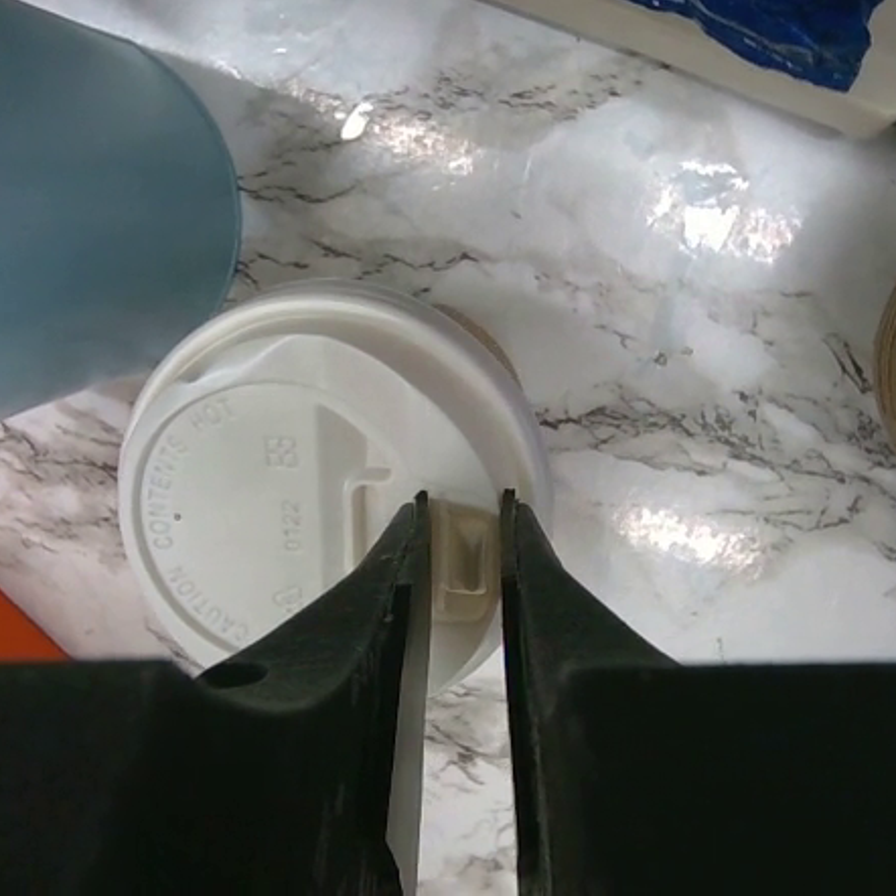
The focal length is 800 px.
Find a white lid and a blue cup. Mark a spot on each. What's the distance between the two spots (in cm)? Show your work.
White lid: at (327, 400), depth ~ 14.4 cm
Blue cup: at (43, 201), depth ~ 15.7 cm
Difference across the image ~ 7.2 cm
Depth difference = 15.7 - 14.4 = 1.3 cm
Straight-line distance = sqrt(difference across the image**2 + depth difference**2) = sqrt(7.2**2 + 1.3**2) = 7.3 cm
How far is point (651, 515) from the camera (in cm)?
24.9
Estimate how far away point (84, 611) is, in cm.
28.2
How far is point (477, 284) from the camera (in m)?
0.238
